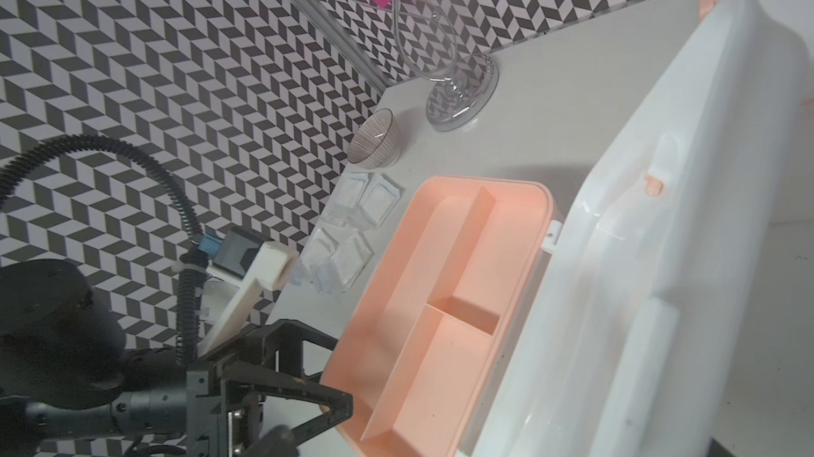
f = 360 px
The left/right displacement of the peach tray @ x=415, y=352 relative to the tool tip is 31mm to the left.
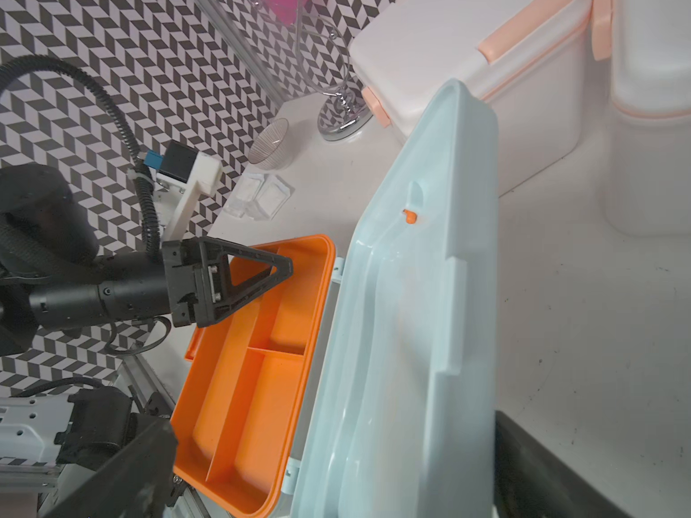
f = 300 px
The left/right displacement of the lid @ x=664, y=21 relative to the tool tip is 185mm to the right.
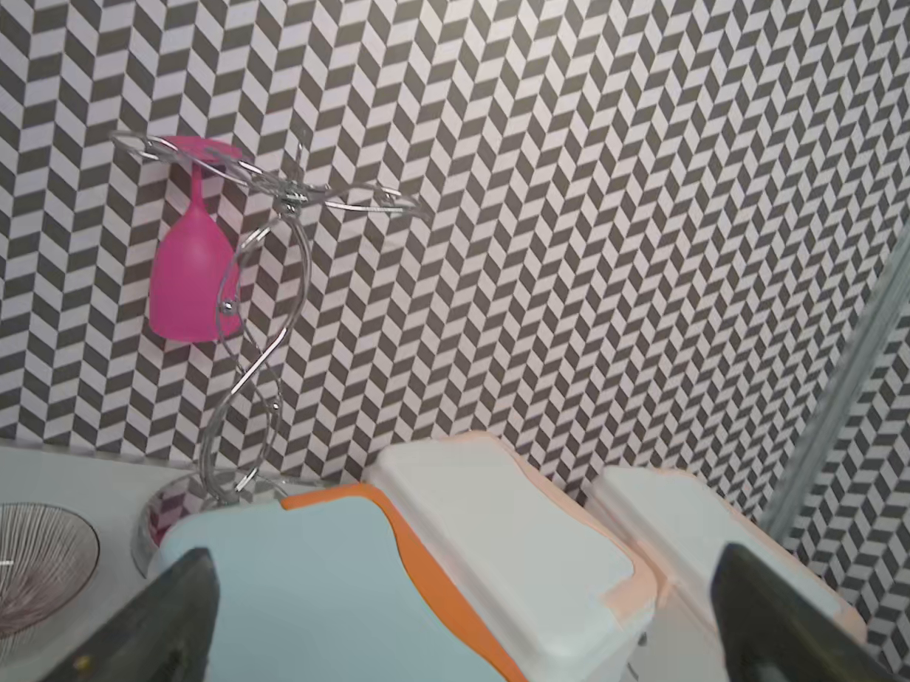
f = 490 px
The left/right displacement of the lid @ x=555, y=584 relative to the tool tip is 87mm to the right.
